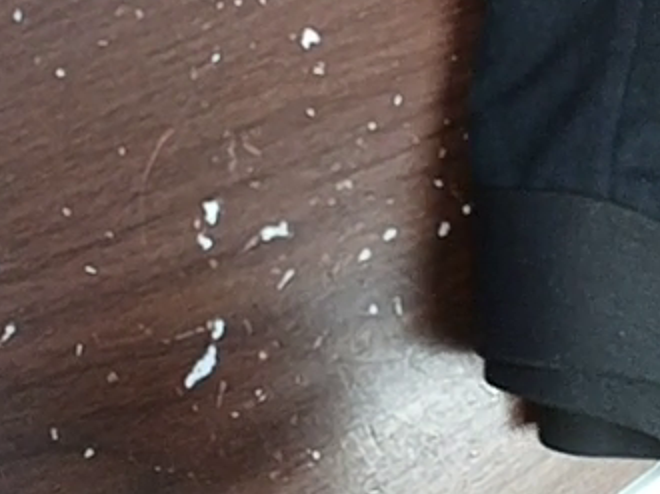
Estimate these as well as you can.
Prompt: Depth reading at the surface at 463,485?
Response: approx. 17.0 cm

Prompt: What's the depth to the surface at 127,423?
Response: approx. 15.4 cm

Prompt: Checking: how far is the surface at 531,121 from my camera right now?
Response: approx. 15.4 cm

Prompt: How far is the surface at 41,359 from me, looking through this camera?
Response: approx. 15.0 cm

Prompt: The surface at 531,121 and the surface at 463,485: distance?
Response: approx. 9.6 cm

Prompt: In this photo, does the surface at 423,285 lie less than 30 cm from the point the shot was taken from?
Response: yes

